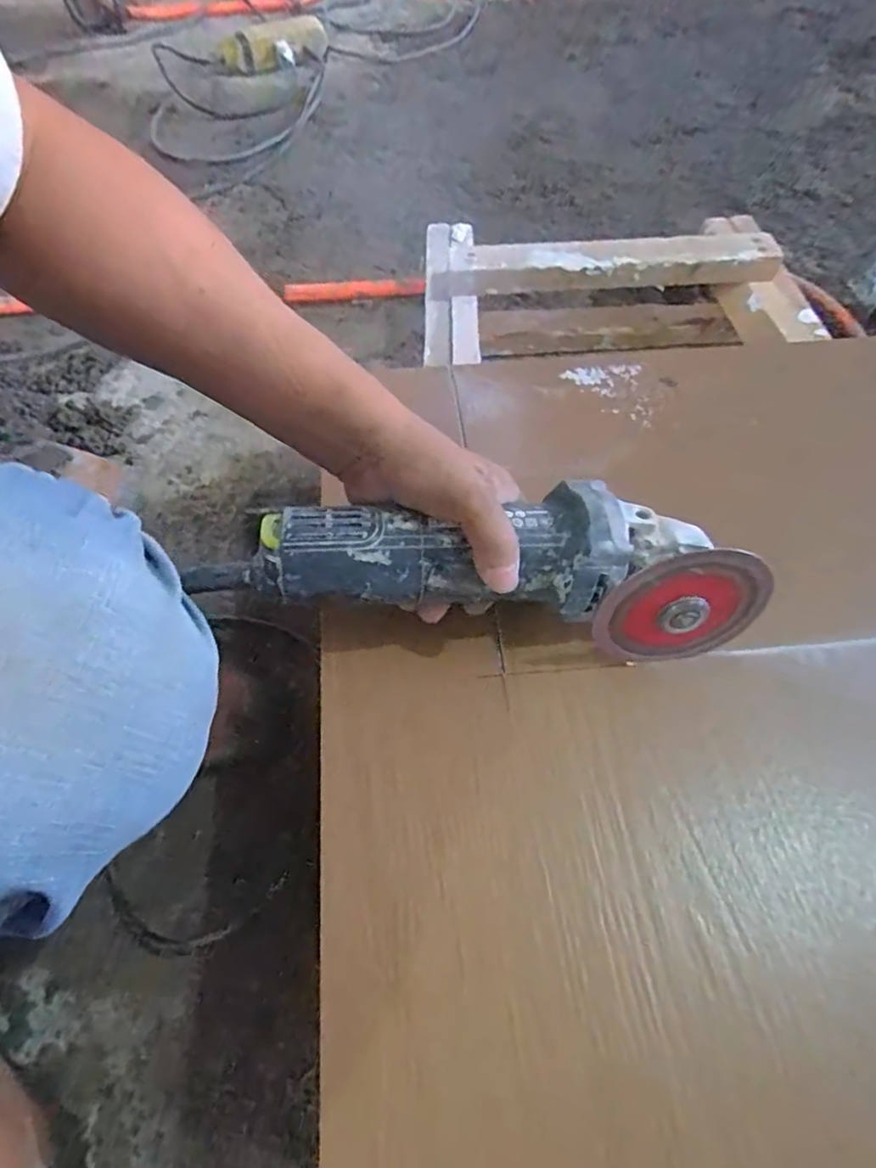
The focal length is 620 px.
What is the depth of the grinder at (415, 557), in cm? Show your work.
Opposite edges: (259, 516), (771, 598)
Real size ≈ 29.5 cm
Size in the image = √((771 - 259)² + (598 - 516)²) = 519 px
Depth = focal length × real size / size in the image = 620 × 29.5 / 519 = 35.2 cm
